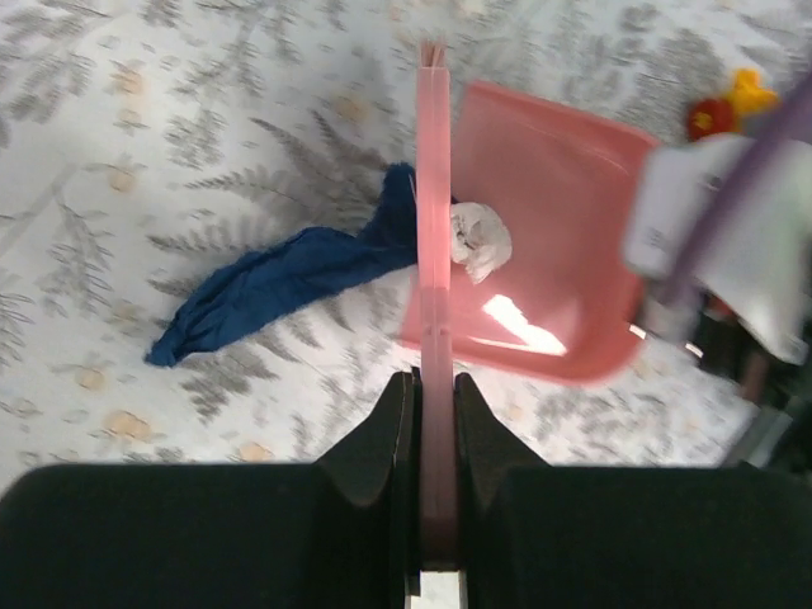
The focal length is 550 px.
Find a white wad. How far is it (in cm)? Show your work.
Location: (477, 239)
Opposite edges: (480, 204), (483, 281)
Span in pixels = √((483 - 480)² + (281 - 204)²) = 77 px
Physical span ≈ 4.2 cm
Distance = focal length · physical span / span in pixels = 550 · 4.2 / 77 = 30.0 cm
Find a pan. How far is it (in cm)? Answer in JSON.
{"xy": [546, 230], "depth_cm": 31.5}
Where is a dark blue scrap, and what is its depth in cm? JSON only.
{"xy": [272, 274], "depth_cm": 25.8}
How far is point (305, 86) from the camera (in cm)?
26.1
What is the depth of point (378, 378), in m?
0.294
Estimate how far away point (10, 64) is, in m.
0.216
